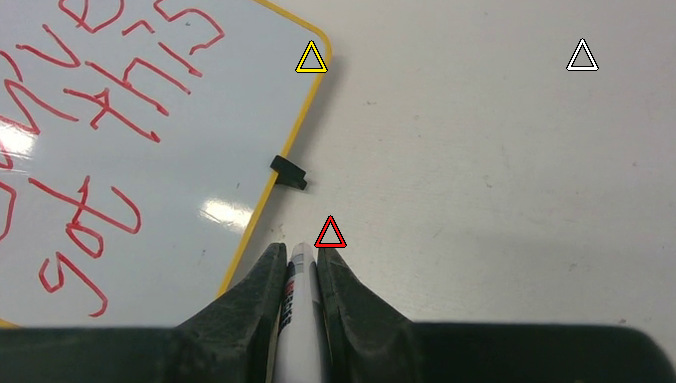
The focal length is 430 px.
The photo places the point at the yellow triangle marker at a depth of 41.7 centimeters.
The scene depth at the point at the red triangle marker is 38.2 centimeters.
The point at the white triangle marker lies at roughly 39.4 centimeters from the camera.
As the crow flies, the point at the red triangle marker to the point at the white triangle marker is 27.1 centimeters.
